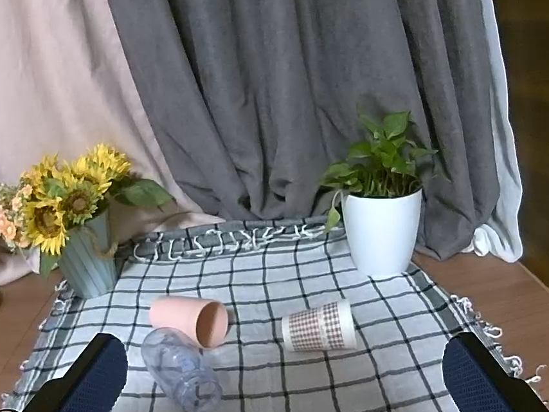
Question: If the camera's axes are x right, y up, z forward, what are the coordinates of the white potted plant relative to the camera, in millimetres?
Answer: (158, -5, 628)

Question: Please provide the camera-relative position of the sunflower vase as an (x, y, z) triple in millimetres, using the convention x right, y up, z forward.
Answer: (-360, -58, 660)

